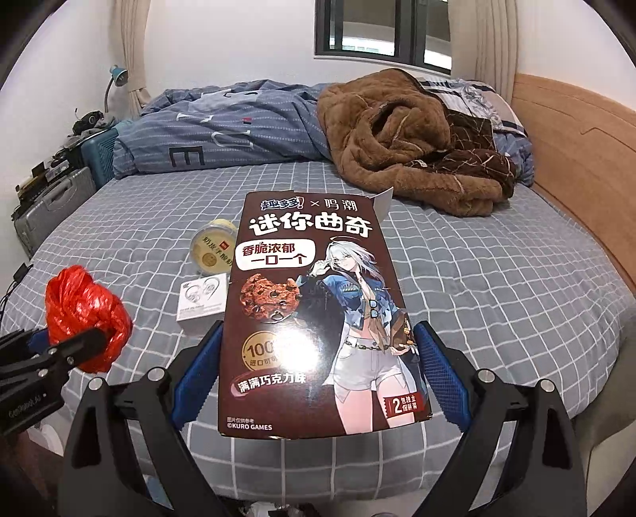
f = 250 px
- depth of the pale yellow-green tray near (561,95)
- not in this picture
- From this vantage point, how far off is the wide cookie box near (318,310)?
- 110mm
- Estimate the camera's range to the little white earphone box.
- 280mm
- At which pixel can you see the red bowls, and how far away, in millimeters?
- no red bowls visible
